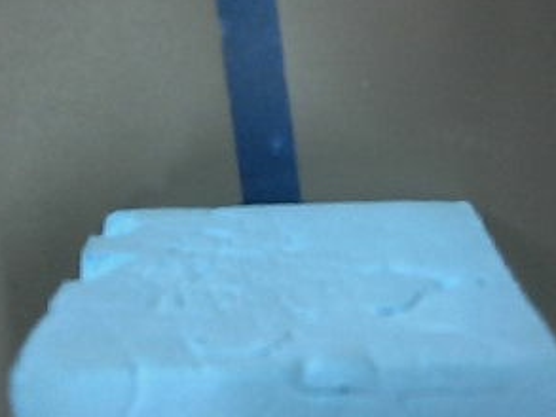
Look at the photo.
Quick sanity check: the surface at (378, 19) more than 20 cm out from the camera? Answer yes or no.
No.
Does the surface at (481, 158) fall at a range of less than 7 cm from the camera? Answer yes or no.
No.
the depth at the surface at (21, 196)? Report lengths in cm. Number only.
15.2
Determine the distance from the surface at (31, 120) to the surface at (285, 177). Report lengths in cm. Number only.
4.4
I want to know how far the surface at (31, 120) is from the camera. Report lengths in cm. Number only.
14.8
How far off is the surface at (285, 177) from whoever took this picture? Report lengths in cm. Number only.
15.0
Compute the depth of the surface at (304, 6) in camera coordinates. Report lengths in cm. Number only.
14.2
